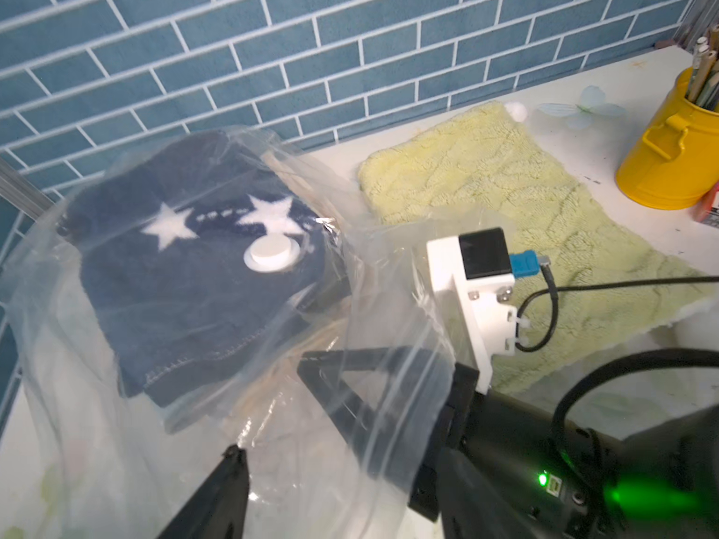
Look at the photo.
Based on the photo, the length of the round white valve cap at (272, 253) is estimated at 0.055 m.
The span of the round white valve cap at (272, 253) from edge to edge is 0.038 m.
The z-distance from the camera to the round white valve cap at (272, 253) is 0.304 m.
